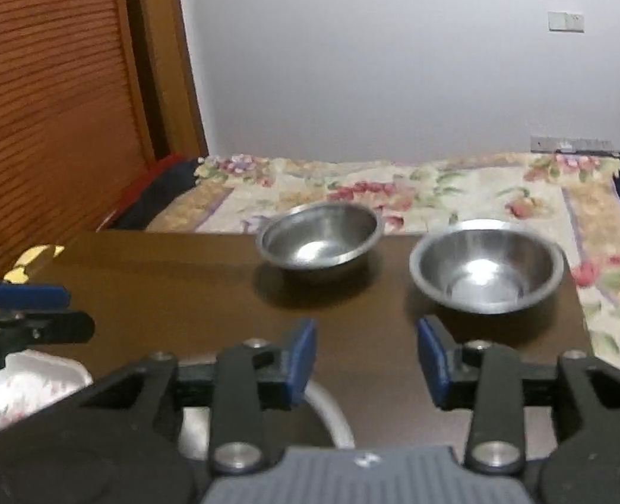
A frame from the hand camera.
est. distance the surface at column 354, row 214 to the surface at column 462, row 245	12.2 cm
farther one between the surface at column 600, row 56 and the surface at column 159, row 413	the surface at column 600, row 56
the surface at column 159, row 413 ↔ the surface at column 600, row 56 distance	217.3 cm
